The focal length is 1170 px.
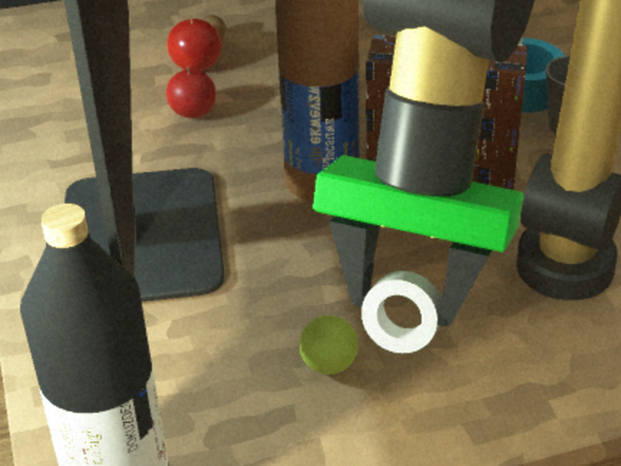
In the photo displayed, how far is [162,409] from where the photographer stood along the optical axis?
111.0 cm

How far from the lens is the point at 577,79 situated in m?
1.10

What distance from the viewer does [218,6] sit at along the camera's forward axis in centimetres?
172.1

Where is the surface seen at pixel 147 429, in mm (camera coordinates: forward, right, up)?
(943, -130, -157)

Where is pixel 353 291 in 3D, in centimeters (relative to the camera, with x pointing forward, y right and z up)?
(80.2, 2.9, -4.0)

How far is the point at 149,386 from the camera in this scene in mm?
930

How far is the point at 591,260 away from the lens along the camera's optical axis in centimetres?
120.3

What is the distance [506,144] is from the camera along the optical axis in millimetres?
1236

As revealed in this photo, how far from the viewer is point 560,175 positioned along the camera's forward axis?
1.15 metres

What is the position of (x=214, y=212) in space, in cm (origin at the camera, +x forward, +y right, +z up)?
(132.5, -10.8, 2.3)

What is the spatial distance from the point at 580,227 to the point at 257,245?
1.166 feet

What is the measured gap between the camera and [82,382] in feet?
2.88

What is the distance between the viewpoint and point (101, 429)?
0.91 m
